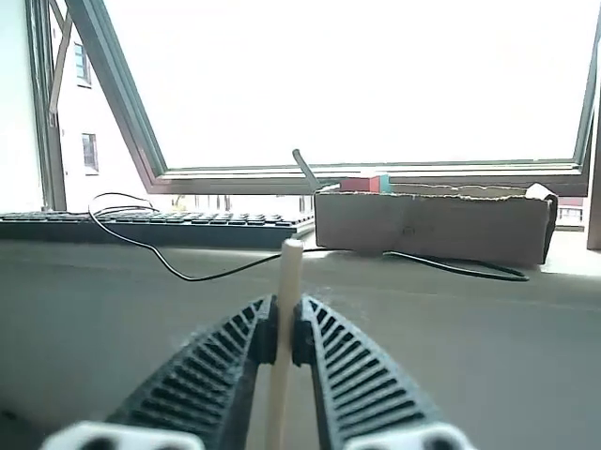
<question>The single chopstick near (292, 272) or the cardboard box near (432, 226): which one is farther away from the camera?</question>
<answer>cardboard box</answer>
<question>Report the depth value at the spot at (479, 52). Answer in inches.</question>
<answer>25</answer>
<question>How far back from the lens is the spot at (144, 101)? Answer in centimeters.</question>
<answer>85</answer>
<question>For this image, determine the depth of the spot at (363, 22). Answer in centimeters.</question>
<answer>65</answer>
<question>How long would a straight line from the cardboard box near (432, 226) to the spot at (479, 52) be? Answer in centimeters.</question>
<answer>41</answer>
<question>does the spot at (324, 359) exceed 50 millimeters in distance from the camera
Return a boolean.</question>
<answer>true</answer>
